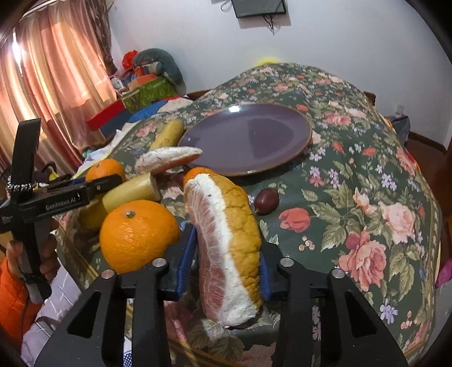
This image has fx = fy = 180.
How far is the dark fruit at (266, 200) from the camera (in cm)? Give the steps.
Physical span ~ 2.3 cm
Edge pixels: (265, 188), (268, 214)
Apparent span = sqrt((268 - 265)**2 + (214 - 188)**2) = 26 px
Depth = focal length * physical span / apparent span = 180 * 2.3 / 26 = 15.9 cm
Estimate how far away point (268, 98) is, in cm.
38.8
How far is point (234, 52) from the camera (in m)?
1.160
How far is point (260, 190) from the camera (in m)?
0.172
